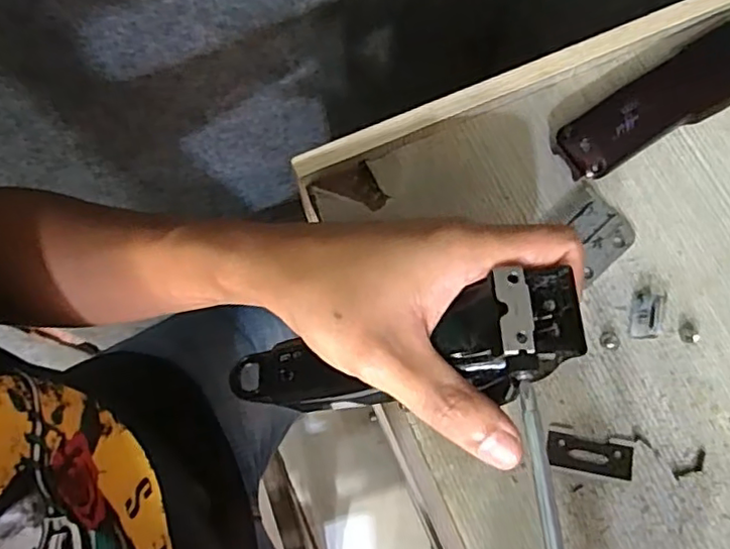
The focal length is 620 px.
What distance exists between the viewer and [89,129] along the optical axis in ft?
1.869

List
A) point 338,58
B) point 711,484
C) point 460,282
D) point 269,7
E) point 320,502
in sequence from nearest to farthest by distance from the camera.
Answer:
1. point 460,282
2. point 711,484
3. point 269,7
4. point 338,58
5. point 320,502

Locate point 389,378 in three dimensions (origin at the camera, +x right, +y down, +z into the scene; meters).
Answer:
(0.010, 0.041, 0.244)

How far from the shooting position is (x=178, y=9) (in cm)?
49.5

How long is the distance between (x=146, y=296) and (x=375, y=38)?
430mm

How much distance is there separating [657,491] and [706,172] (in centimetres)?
16.9

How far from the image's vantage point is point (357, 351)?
0.810 ft

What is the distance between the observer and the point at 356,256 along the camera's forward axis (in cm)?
25.6

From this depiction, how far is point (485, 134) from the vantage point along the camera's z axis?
0.344 metres

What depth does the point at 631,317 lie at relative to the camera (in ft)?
1.026

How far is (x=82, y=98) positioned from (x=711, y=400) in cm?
51.7

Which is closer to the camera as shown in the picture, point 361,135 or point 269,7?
point 361,135

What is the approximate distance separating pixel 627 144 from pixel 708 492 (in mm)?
175

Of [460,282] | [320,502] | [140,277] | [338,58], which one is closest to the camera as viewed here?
[460,282]

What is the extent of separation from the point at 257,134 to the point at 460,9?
0.851 feet

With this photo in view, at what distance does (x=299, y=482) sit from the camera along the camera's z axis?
1104 mm

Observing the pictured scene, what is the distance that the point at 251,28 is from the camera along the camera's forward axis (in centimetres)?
54.9

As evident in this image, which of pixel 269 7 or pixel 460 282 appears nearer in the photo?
pixel 460 282

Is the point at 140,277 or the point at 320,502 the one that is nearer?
the point at 140,277

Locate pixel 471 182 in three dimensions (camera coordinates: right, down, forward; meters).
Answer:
(0.060, -0.052, 0.347)

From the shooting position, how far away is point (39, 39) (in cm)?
46.2

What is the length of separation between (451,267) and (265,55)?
1.367 feet

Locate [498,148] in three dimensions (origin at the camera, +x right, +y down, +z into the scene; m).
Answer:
(0.074, -0.070, 0.345)
